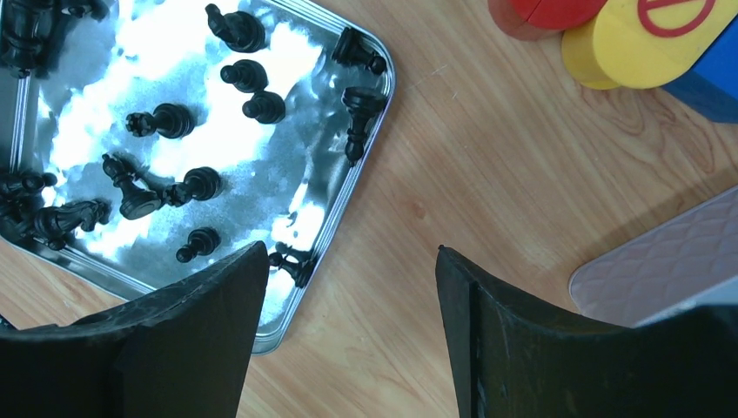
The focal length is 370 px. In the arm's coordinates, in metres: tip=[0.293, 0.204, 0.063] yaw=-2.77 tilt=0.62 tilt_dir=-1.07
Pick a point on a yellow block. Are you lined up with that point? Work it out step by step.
Yellow block: at (636, 47)
Going straight down, the gripper lands at: (363, 217)
Offset right in the picture ≈ 0.102 m
Offset up in the picture ≈ 0.075 m
Picture right, in the arm's axes = (cos(yaw), sin(yaw)) = (cos(-2.77), sin(-2.77)) = (-0.932, -0.363)
Picture up, in the arm's axes = (-sin(yaw), cos(yaw)) = (0.363, -0.932)
Move = offset right * picture right + offset up * picture up = 0.102 * (-0.932, -0.363) + 0.075 * (0.363, -0.932) = (-0.068, -0.107) m
Goal = tip + move = (0.293, 0.204) + (-0.068, -0.107) = (0.225, 0.097) m
Length of the move = sqrt((-0.068)^2 + (-0.107)^2) = 0.127 m
Lined up (within 0.02 m)? 0.127 >= 0.02, so no
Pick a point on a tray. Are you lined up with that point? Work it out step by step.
Tray: at (142, 58)
Going straight down, the gripper lands at: (363, 217)
Offset right in the picture ≈ -0.109 m
Offset up in the picture ≈ 0.080 m
Picture right, in the arm's axes = (cos(yaw), sin(yaw)) = (cos(-2.77), sin(-2.77)) = (-0.932, -0.363)
Picture up, in the arm's axes = (-sin(yaw), cos(yaw)) = (0.363, -0.932)
Move = offset right * picture right + offset up * picture up = -0.109 * (-0.932, -0.363) + 0.080 * (0.363, -0.932) = (0.131, -0.035) m
Goal = tip + move = (0.293, 0.204) + (0.131, -0.035) = (0.424, 0.169) m
Length of the move = sqrt(0.131^2 + (-0.035)^2) = 0.136 m
Lined up (within 0.02 m)? 0.136 >= 0.02, so no
